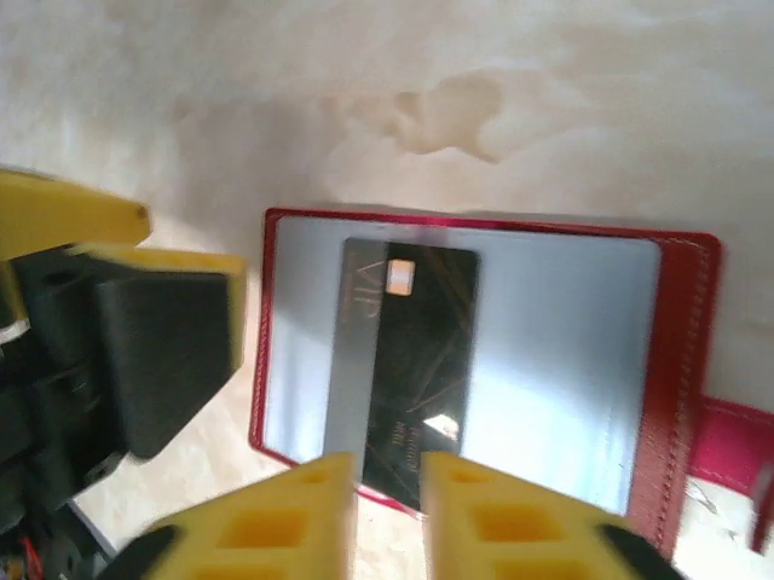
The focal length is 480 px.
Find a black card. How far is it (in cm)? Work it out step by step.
Position in the image: (406, 295)
Edges: (388, 494), (413, 245)
Span in the image = √((413 − 388)² + (494 − 245)²) = 250 px
Real span ≈ 9.1 cm
Depth = focal length × real span ÷ span in the image = 480 × 9.1 ÷ 250 = 17.5 cm
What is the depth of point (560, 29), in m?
0.136
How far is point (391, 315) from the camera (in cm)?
17.0
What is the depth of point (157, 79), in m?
0.246
